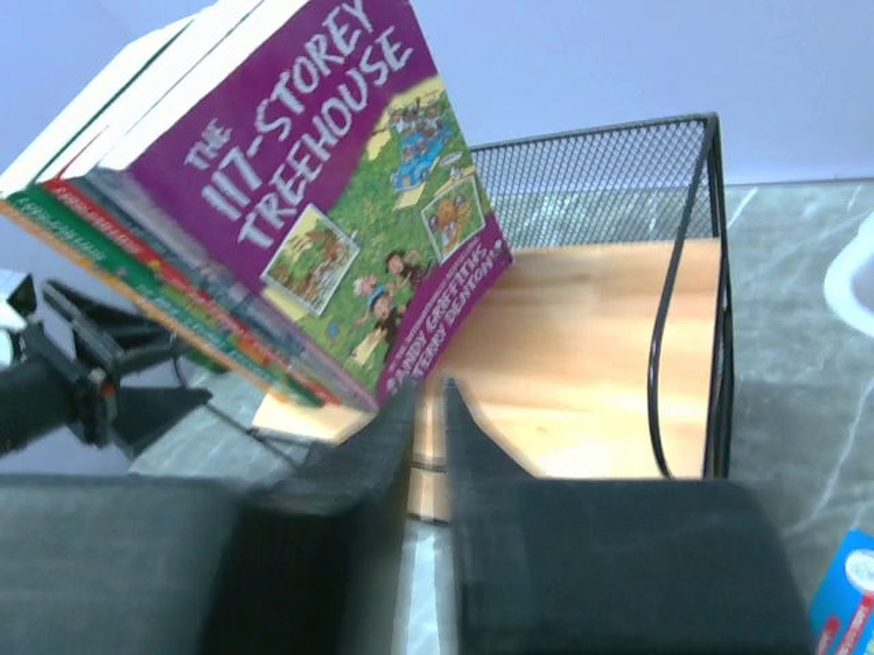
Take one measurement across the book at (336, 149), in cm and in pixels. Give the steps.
Actual span: about 13.4 cm
Opposite edges: (239, 282), (422, 34)
Apparent span = sqrt((422 - 239)^2 + (282 - 34)^2) = 308 px
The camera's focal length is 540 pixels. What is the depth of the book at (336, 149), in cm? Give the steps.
Distance from the camera = focal length * actual span / apparent span = 540 * 13.4 / 308 = 23.5 cm
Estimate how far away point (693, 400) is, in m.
0.253
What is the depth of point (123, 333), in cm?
40.0
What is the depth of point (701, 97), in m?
0.480
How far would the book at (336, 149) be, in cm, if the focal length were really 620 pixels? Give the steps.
Distance from the camera = focal length * actual span / apparent span = 620 * 13.4 / 308 = 27.0 cm
